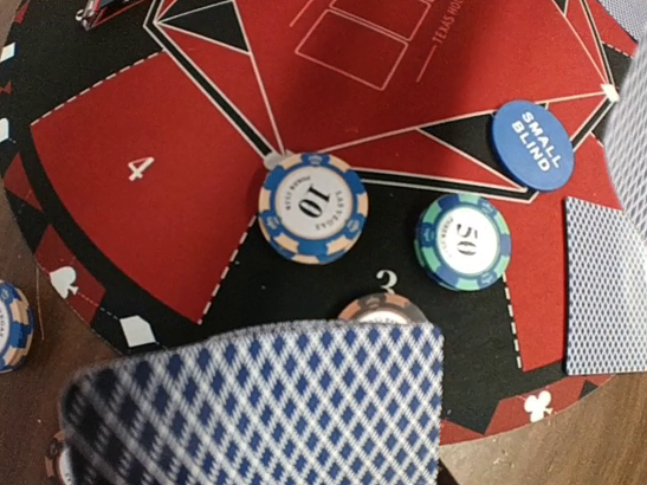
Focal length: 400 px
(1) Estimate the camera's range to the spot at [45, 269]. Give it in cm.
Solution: I'd say 14.5 centimeters.
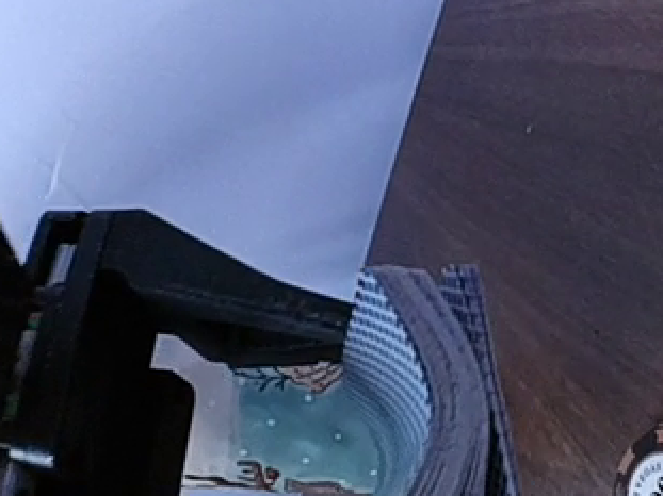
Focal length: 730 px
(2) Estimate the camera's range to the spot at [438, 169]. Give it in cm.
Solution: I'd say 37.6 centimeters.
